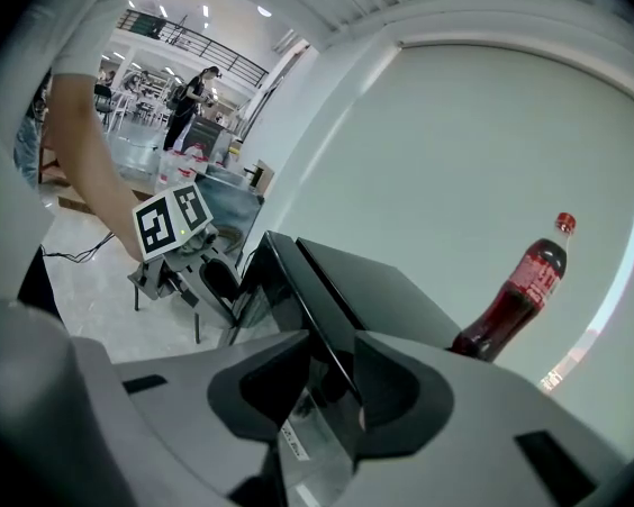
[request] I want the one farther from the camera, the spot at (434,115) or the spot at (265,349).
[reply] the spot at (434,115)
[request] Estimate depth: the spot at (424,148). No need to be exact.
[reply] 25 inches
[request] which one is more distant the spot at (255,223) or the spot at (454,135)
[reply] the spot at (255,223)
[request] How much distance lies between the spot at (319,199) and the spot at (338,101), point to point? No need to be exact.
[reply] 31 inches
